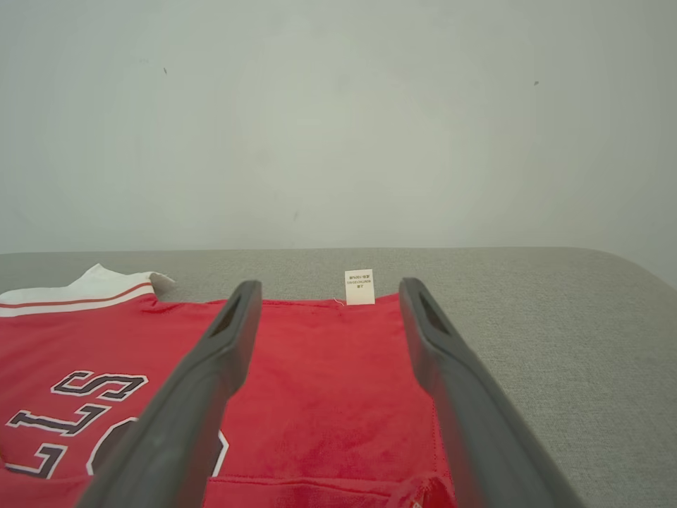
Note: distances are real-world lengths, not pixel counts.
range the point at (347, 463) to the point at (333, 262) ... 27.1 cm.
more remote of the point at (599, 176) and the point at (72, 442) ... The point at (599, 176).
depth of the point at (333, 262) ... 43.4 cm.
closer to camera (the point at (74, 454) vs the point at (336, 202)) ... The point at (74, 454).
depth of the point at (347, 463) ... 18.7 cm.
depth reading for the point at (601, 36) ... 49.0 cm.
